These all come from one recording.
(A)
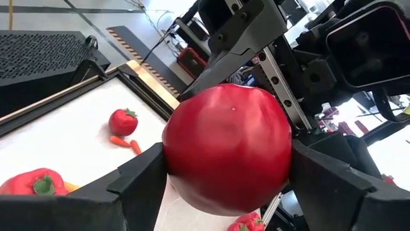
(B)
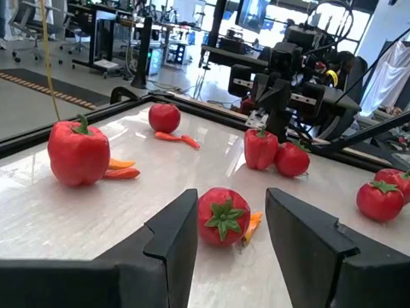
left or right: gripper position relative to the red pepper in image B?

right

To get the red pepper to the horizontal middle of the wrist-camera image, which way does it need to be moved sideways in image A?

right

